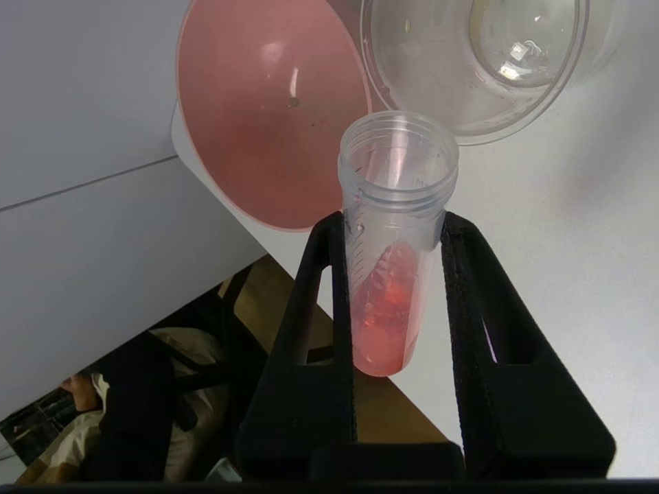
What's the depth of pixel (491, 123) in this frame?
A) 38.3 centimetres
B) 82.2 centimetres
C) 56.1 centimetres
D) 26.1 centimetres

D) 26.1 centimetres

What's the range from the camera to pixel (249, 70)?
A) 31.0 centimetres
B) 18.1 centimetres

A) 31.0 centimetres

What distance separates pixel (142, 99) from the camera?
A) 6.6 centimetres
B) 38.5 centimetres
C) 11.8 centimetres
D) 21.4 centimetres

B) 38.5 centimetres

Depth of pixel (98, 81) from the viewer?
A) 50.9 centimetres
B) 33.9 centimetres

B) 33.9 centimetres

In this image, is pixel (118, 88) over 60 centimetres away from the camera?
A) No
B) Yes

A) No

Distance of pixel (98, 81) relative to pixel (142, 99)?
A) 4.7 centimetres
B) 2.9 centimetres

A) 4.7 centimetres

